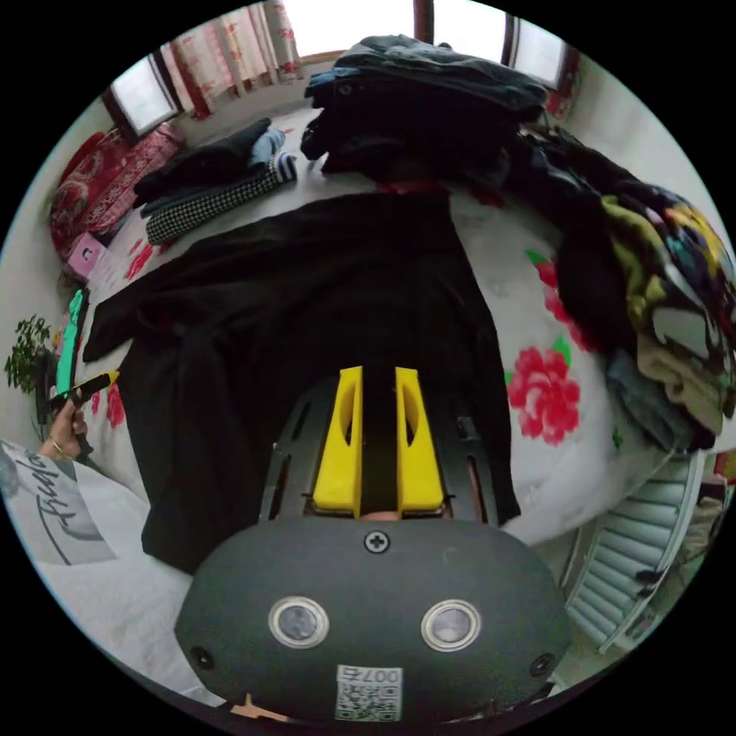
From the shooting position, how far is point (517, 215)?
0.312 metres

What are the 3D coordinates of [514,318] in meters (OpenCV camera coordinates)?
(0.207, -0.083, 0.260)

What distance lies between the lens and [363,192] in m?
0.336

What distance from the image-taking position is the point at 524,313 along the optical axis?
0.261 metres

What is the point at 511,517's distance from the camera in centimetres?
19.6

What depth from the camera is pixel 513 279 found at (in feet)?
0.903

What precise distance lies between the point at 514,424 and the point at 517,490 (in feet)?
0.275

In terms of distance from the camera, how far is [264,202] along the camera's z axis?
350 millimetres

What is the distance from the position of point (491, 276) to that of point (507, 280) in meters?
0.027

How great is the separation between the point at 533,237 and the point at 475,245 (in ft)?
0.539

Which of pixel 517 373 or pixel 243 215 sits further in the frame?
pixel 243 215

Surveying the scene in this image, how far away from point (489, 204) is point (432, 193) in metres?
0.124

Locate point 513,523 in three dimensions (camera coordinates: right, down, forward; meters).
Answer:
(0.180, 0.183, 0.195)

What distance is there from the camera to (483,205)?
1.042 ft

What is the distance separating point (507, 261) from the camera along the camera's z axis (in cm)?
28.4

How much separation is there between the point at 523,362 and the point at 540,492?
0.176 meters

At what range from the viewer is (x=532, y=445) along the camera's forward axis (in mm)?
221

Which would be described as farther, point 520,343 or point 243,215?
point 243,215

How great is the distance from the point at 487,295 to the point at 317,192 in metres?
0.392

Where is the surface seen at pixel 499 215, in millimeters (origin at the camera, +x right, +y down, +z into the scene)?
(262, -325, 311)
